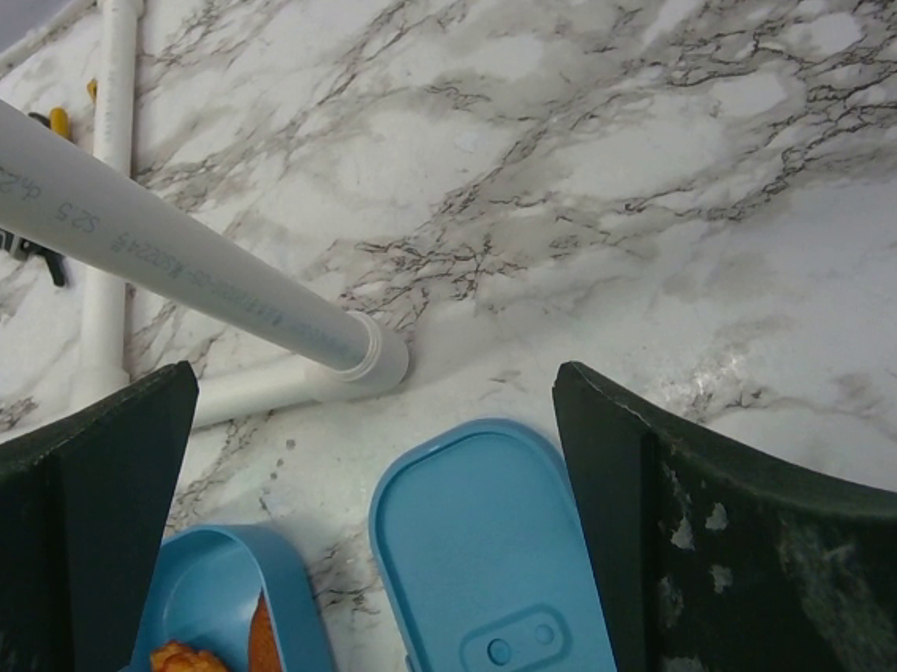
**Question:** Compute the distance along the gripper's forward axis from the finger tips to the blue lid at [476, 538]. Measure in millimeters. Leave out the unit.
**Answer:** 16

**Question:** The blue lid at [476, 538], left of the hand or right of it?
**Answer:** right

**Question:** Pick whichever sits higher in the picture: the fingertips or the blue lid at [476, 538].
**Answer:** the fingertips

